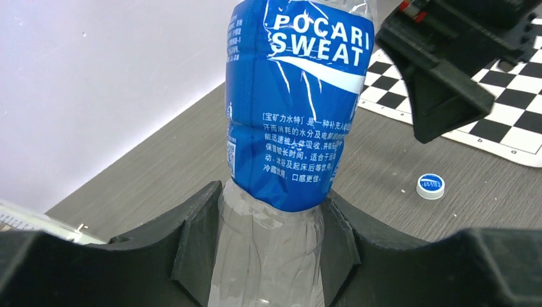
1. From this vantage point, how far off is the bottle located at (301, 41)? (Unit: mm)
87 mm
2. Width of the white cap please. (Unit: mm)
32 mm
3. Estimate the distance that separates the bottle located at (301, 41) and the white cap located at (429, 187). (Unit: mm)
326 mm
